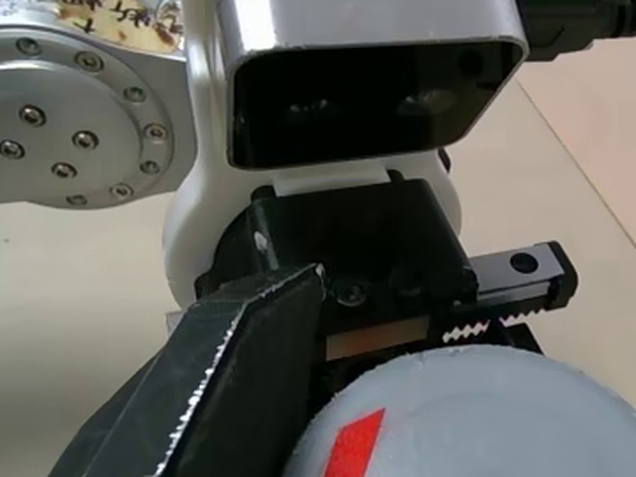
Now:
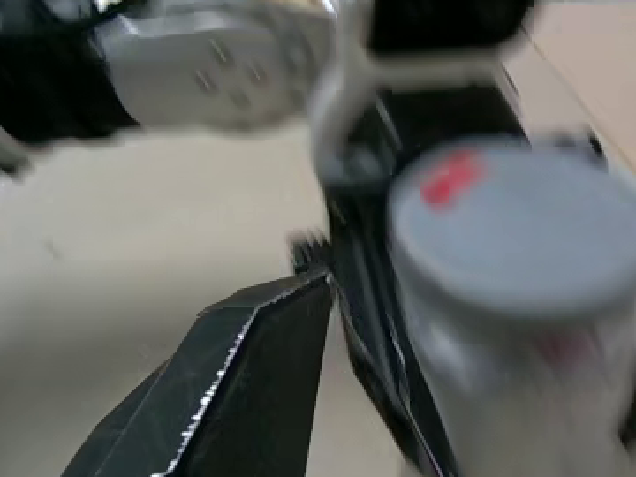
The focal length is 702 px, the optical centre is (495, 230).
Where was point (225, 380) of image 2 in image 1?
on the gripper
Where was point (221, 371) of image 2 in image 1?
on the gripper
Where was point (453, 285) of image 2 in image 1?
out of view
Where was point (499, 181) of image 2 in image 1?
[411, 434]
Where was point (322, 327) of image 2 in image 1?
on the gripper
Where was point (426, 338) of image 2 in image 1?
out of view
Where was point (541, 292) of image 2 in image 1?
out of view
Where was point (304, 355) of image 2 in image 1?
on the gripper
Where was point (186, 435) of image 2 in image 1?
on the gripper
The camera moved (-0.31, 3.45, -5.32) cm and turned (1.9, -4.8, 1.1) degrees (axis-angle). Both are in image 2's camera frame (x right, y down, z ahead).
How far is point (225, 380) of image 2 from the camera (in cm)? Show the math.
Match in image 1: it moves with the camera, so can't triangulate
Estimated depth ≈ 6.7 cm
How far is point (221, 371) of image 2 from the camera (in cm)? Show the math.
Match in image 1: it moves with the camera, so can't triangulate
Estimated depth ≈ 6.8 cm
